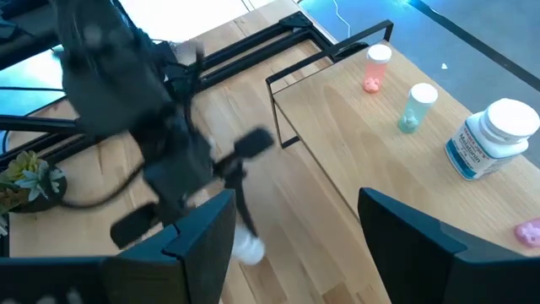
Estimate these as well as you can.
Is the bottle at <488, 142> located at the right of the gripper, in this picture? Yes
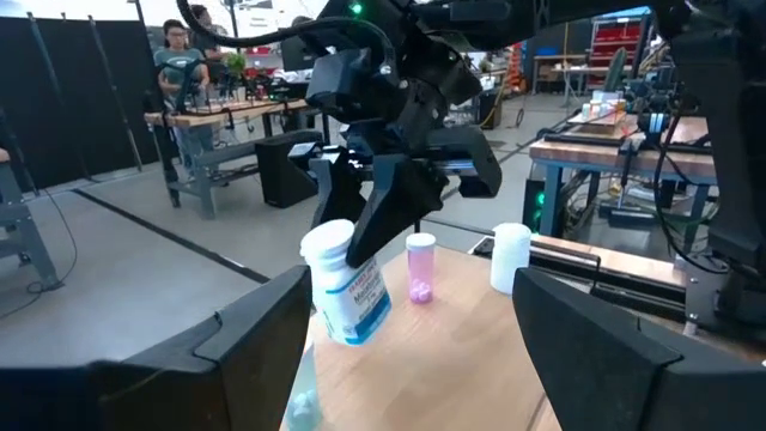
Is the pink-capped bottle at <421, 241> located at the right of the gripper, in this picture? Yes
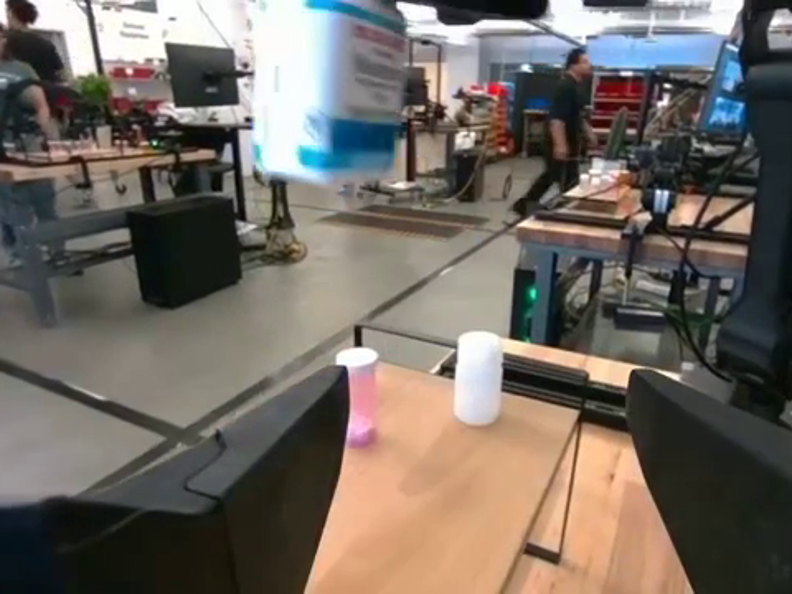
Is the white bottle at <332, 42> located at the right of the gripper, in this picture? No
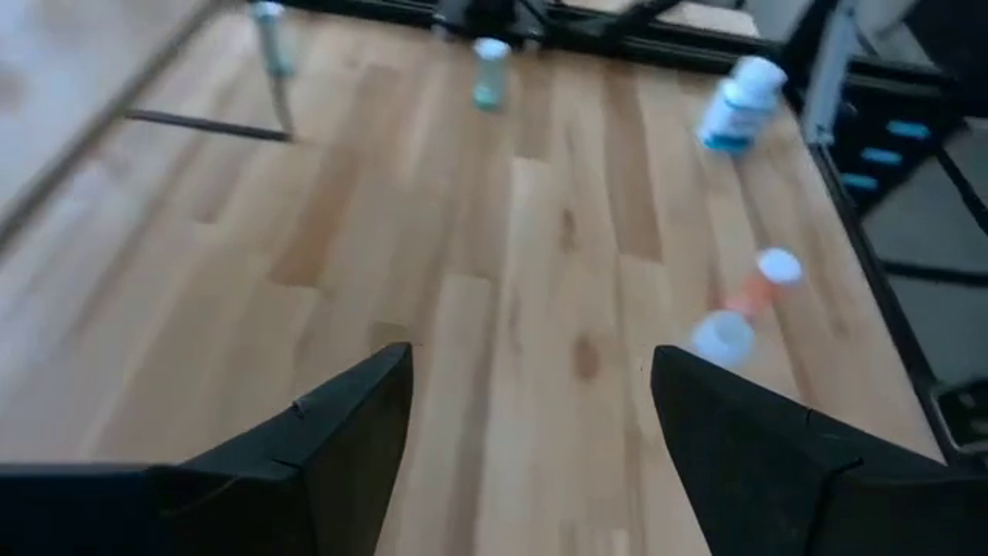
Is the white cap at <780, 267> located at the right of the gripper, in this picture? Yes
